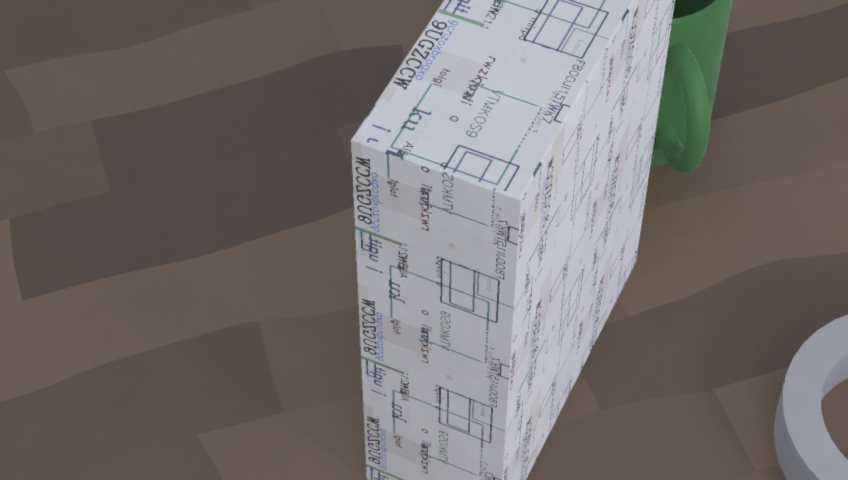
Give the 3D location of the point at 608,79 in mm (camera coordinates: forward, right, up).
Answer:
(621, 63, 55)

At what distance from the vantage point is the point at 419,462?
71.0cm

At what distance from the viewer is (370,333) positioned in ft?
2.15

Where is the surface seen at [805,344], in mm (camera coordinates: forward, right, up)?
(753, 159, -44)

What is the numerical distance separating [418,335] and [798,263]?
0.24 m

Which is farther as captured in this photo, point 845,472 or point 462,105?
point 845,472

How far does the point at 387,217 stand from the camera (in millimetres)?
600

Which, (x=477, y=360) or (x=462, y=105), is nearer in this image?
(x=462, y=105)

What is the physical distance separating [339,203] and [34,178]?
0.470ft

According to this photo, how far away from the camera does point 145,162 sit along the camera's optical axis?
0.85 m

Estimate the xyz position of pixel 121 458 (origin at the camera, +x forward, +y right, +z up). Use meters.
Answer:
(0.746, -0.125, -0.090)

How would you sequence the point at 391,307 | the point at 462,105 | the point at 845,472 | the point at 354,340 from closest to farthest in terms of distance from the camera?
the point at 462,105, the point at 391,307, the point at 845,472, the point at 354,340

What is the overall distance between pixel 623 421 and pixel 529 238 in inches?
7.46

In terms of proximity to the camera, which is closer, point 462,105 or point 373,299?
point 462,105

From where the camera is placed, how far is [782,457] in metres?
0.74

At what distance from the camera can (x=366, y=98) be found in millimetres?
873

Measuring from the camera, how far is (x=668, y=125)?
2.707 ft

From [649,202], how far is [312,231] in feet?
0.51

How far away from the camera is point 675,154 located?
0.81 metres

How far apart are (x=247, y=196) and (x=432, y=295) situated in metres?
0.23

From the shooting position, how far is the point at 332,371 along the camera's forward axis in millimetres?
773

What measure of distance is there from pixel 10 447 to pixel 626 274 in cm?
27.5

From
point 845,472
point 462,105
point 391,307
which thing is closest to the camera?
point 462,105
